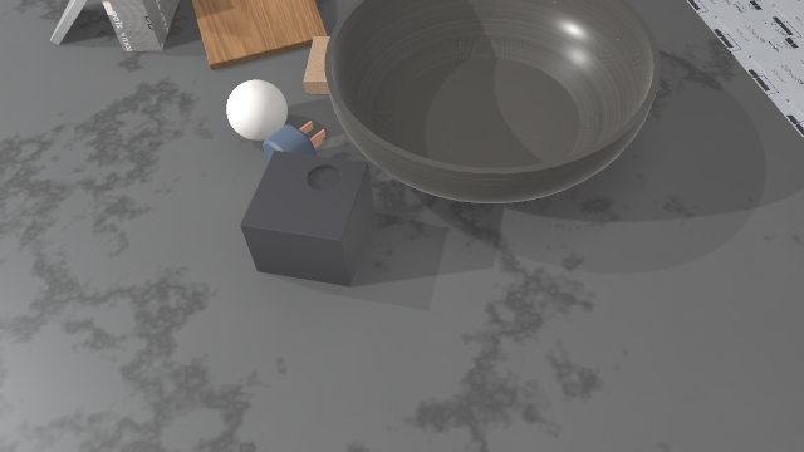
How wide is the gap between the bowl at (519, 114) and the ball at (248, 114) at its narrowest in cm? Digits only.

4

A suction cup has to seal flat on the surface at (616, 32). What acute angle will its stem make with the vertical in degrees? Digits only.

77

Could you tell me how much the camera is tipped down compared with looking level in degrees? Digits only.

52

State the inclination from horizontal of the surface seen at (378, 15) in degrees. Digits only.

79

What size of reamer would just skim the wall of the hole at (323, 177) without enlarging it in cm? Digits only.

2

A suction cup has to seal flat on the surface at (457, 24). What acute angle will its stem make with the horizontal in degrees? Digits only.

46

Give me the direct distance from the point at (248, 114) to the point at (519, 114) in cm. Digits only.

19

